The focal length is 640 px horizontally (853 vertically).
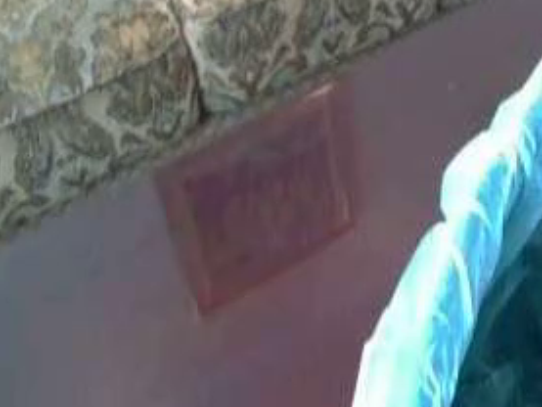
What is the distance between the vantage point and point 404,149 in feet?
2.63

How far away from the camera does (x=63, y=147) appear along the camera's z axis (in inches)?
47.50

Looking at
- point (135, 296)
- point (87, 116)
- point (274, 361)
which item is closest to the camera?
point (274, 361)

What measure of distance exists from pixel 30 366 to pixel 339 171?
15.34 inches

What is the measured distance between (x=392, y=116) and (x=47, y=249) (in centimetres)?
45.5

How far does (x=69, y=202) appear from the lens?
1.22 meters

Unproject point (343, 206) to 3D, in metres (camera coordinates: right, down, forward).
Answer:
(0.090, 0.002, 0.763)

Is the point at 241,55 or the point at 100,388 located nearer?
the point at 100,388

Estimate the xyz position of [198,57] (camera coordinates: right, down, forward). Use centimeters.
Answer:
(-12.9, -20.5, 124.6)

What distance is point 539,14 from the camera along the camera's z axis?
93.1cm

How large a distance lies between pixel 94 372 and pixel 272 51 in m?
0.71

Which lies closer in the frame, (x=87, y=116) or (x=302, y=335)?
(x=302, y=335)

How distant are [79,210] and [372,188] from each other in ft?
1.23

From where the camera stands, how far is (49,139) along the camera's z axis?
3.924 ft

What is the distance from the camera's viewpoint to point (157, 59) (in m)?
1.22

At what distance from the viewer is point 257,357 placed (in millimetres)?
656

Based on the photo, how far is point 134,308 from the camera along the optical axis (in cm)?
73.6

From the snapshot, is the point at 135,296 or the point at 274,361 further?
the point at 135,296

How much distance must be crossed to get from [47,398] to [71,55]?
630 millimetres

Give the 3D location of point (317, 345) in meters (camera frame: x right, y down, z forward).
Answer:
(0.050, 0.108, 0.647)

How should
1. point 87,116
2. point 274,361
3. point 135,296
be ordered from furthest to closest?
point 87,116 → point 135,296 → point 274,361

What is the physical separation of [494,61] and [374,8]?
0.46 metres

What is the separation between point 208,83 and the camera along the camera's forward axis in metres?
1.26
